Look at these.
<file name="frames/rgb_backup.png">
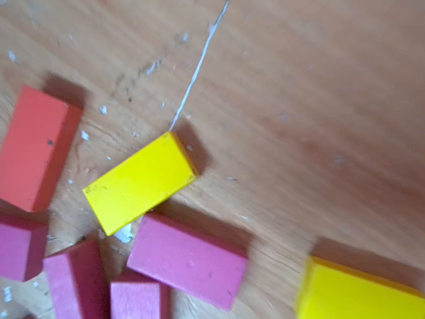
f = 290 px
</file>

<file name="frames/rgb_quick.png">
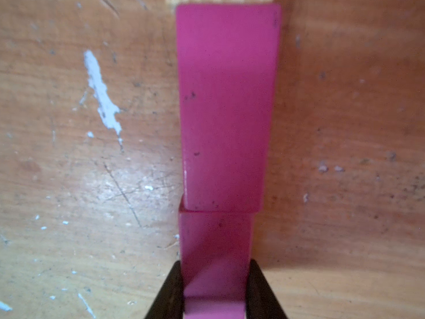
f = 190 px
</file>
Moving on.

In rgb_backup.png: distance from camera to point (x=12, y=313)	18.1 centimetres
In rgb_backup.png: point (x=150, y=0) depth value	17.9 centimetres
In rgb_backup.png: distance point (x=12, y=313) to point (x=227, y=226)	14.5 centimetres
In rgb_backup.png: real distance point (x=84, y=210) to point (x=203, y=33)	12.1 centimetres
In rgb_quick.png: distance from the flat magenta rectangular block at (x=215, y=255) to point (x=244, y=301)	2.7 centimetres
